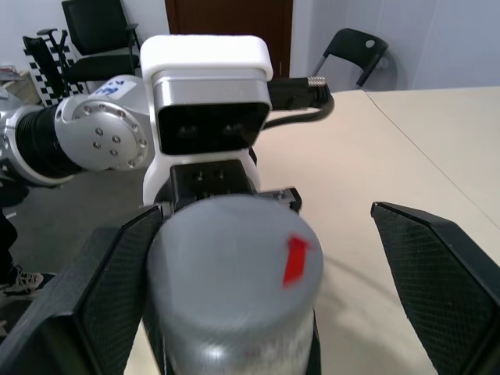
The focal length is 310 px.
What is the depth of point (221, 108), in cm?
11.1
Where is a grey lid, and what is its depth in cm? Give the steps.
Pixel: (233, 269)
Opposite edges: (148, 264), (322, 264)
Span in the image = 322 − 148 = 174 px
Physical span ≈ 4.5 cm
Depth = focal length × physical span / span in the image = 310 × 4.5 / 174 = 8.0 cm
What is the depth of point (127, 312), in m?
0.07
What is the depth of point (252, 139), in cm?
13.6
